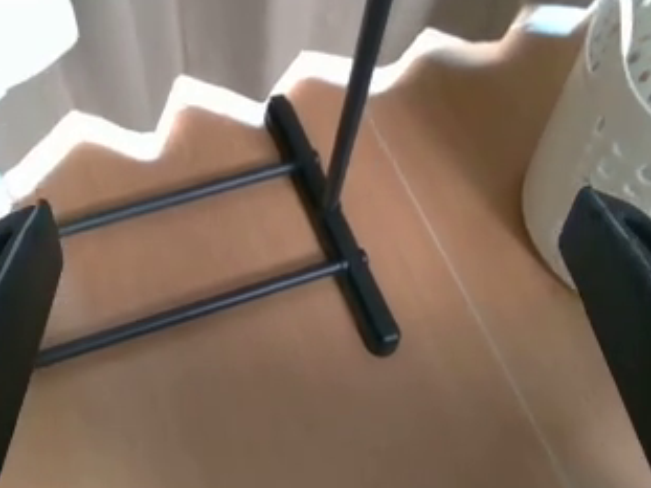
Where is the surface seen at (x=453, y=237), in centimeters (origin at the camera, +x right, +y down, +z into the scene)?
(17.0, -1.0, 95.1)

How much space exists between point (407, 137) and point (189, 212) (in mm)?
341

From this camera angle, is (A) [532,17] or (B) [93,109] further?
(A) [532,17]

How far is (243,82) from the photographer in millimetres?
968

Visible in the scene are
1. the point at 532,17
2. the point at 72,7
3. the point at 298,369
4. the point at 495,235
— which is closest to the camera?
the point at 72,7

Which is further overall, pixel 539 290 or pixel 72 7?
pixel 539 290

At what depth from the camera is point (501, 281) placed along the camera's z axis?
927mm

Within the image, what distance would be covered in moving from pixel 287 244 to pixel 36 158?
1.190 feet

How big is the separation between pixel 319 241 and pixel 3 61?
456mm

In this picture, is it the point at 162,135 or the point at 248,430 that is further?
the point at 162,135

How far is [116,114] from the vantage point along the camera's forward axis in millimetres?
902

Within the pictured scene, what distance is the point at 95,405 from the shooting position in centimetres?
77.9

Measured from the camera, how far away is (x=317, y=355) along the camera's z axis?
84.5 cm

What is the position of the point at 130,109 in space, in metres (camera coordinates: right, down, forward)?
(-0.257, -0.178, 0.890)

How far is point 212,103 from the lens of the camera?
1004 mm

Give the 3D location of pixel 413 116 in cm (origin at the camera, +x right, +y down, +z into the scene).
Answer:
(12.9, -19.2, 104.8)

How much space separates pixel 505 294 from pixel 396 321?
0.152 m

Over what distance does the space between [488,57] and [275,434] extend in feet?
2.276

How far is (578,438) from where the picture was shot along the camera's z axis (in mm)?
837

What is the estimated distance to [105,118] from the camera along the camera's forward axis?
0.920 m

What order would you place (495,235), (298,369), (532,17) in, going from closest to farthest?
(298,369) < (495,235) < (532,17)

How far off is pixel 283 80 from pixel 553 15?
475 millimetres

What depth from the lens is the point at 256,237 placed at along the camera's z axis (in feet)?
2.992
